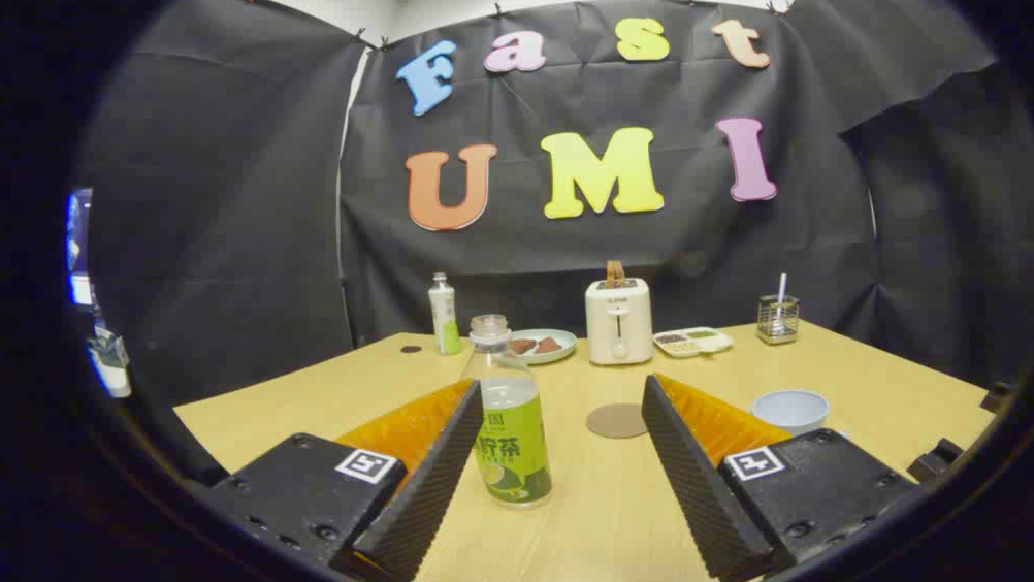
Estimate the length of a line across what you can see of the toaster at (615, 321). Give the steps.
Real size ≈ 11.6 cm
Edges: (586, 323), (650, 319)
Size in the image = √((650 - 586)² + (323 - 319)²) = 64 px
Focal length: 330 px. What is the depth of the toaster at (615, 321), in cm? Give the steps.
Distance from the camera = focal length × real size / size in the image = 330 × 11.6 / 64 = 59.8 cm
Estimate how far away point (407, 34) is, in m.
1.057
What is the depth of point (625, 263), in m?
0.877
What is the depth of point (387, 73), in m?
1.021
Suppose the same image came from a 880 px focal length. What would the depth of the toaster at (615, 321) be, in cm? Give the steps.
Distance from the camera = focal length × real size / size in the image = 880 × 11.6 / 64 = 159.5 cm
